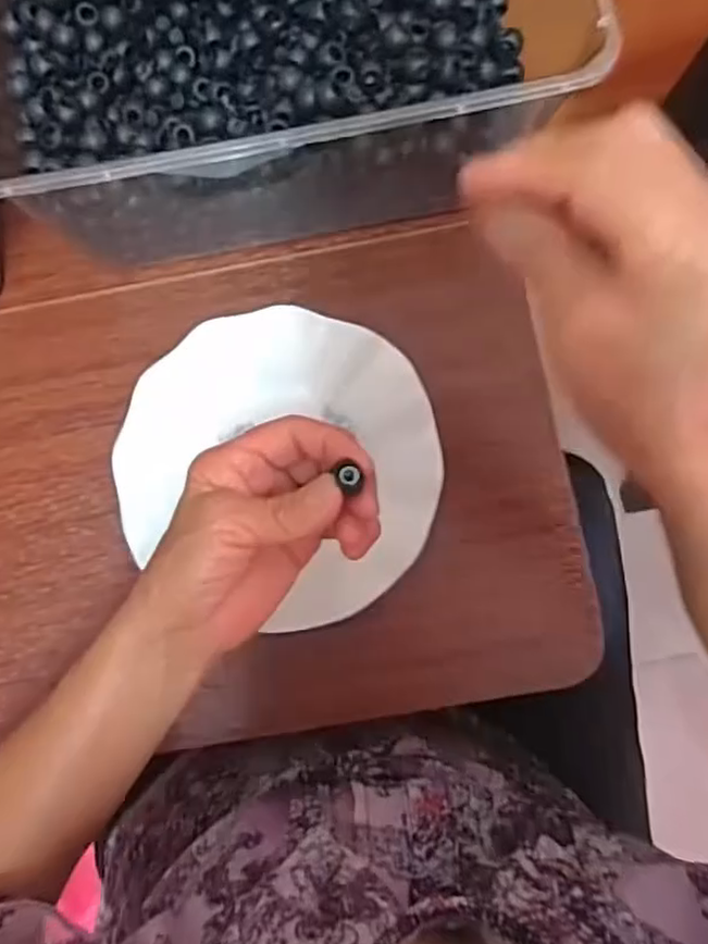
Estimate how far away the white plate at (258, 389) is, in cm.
41.8
